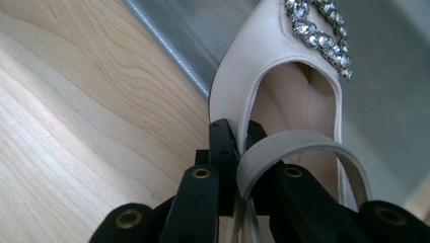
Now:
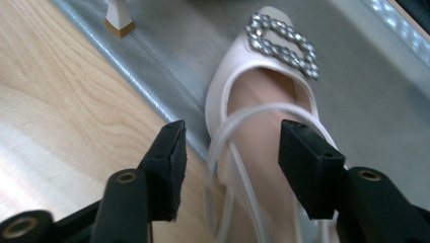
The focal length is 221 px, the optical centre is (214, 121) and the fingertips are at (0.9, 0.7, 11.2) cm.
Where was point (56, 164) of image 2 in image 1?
[83, 98]
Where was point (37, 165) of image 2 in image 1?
[67, 98]
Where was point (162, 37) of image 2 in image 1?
out of view
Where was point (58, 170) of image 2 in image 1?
[84, 103]
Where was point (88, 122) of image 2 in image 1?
[110, 64]
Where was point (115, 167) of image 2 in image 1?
[132, 105]
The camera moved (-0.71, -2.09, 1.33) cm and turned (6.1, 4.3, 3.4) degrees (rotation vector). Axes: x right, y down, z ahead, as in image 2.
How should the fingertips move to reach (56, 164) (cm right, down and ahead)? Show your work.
In image 1: (83, 98)
Lens distortion: small
Corrected for the turn = (83, 98) rotated by (-6.1, -4.3, -3.4) degrees = (60, 130)
Parallax in y = 130 − 164 = -34 px
Pixels from centre = 130 − 121 = 9 px
Depth = (focal length × move down − pixels from centre × move ahead) / parallax = (221 × (-2.09) − 9 × 1.33) / (-34) = (-461.89 − 11.97) / (-34) = -473.86 / (-34) = 13.9 cm
Right of the camera ≈ -10.1 cm
Down from the camera ≈ 2.8 cm
Offset = (right, down, depth) − fingertips = (-10.1, 2.8, 13.9) − (0.9, 0.7, 11.2) = (-11.0, 2.1, 2.7) cm
Between the fingers? no
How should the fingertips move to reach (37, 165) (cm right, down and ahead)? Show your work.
In image 1: (67, 98)
Lens distortion: small
Corrected for the turn = (67, 98) rotated by (-6.1, -4.3, -3.4) degrees = (42, 131)
Parallax in y = 131 − 165 = -34 px
Pixels from centre = 131 − 121 = 10 px
Depth = (focal length × move down − pixels from centre × move ahead) / parallax = (221 × (-2.09) − 10 × 1.33) / (-34) = (-461.89 − 13.3) / (-34) = -475.19 / (-34) = 14.0 cm
Right of the camera ≈ -11.4 cm
Down from the camera ≈ 2.8 cm
Offset = (right, down, depth) − fingertips = (-11.4, 2.8, 14.0) − (0.9, 0.7, 11.2) = (-12.3, 2.1, 2.8) cm
Between the fingers? no
